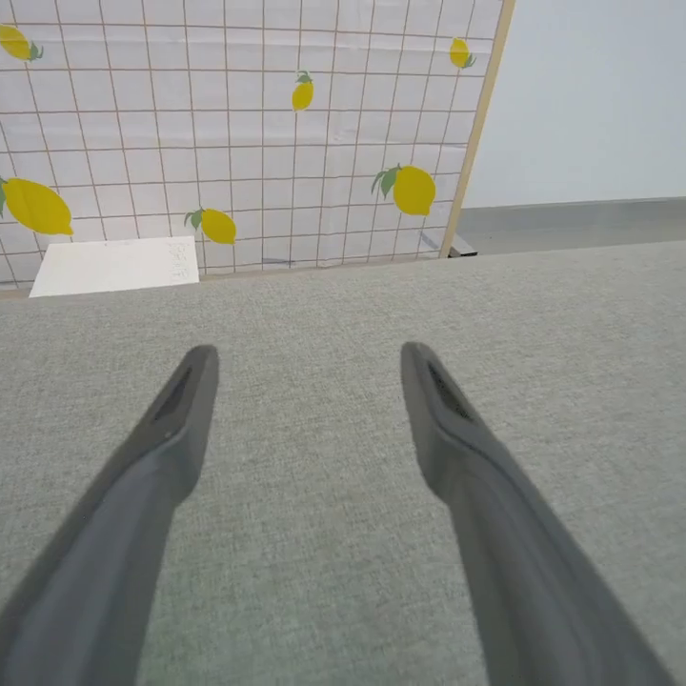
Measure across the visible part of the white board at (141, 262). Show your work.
Physical size: about 20.9 cm
Opposite edges: (38, 270), (197, 258)
Size in the image = sqrt((197 - 38)^2 + (270 - 258)^2) = 159 px
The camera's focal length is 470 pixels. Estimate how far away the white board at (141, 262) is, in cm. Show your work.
Distance from the camera = focal length * physical size / size in the image = 470 * 20.9 / 159 = 61.8 cm
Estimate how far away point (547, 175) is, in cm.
98.7
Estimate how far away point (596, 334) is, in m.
0.223
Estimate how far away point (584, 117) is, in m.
0.922
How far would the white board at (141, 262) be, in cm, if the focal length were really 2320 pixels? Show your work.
Distance from the camera = focal length * physical size / size in the image = 2320 * 20.9 / 159 = 305.0 cm
